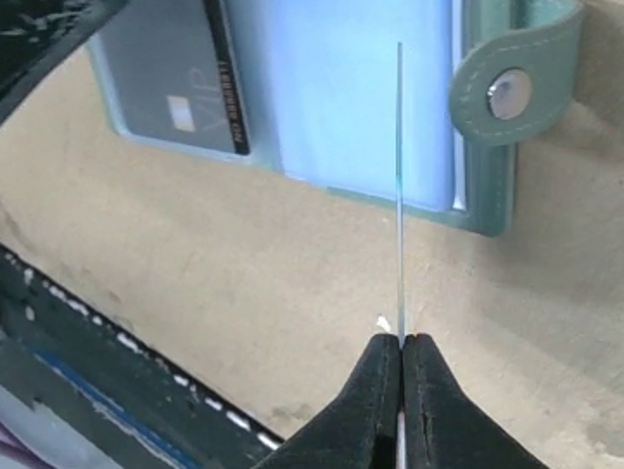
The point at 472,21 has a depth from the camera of 16.3 cm.
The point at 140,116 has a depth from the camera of 25.1 cm.
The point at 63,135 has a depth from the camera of 32.2 cm.
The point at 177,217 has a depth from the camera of 29.6 cm.
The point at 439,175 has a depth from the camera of 18.6 cm.
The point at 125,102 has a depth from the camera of 25.2 cm.
